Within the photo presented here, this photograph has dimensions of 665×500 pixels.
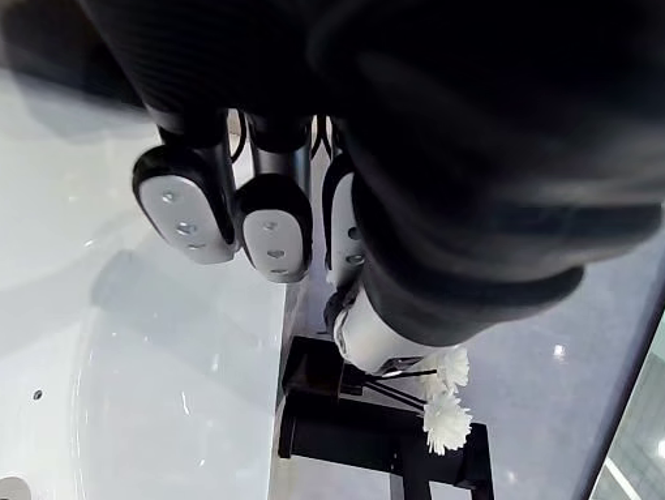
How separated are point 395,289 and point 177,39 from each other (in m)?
0.056

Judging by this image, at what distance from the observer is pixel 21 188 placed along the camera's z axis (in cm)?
15.4

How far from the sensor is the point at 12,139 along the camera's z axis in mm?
139

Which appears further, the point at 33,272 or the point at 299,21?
the point at 33,272

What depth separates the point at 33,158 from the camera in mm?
150

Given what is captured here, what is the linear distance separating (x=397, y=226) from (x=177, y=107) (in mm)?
47

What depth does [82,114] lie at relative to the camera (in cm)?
15.5

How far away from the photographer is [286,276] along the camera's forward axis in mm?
120

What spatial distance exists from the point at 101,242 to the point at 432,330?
0.572ft

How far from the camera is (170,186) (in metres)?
0.091

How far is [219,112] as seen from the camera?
85 millimetres

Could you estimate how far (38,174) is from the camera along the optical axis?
156 mm

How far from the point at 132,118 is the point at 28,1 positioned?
0.194ft

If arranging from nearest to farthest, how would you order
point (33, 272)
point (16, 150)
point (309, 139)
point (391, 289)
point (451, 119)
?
point (451, 119) → point (391, 289) → point (309, 139) → point (16, 150) → point (33, 272)

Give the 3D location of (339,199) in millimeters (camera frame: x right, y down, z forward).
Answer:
(2, -11, 87)

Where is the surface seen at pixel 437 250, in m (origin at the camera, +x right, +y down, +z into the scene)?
(0.018, 0.000, 0.067)

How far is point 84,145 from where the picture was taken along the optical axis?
0.164 meters

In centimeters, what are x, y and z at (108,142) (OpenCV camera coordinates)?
(-9.3, -4.4, 17.1)

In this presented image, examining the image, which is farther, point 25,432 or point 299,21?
point 25,432

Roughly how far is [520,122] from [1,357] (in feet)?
0.780

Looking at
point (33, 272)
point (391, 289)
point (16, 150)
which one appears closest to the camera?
point (391, 289)

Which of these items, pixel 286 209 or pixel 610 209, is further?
pixel 286 209

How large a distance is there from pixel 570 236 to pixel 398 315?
3.8 centimetres
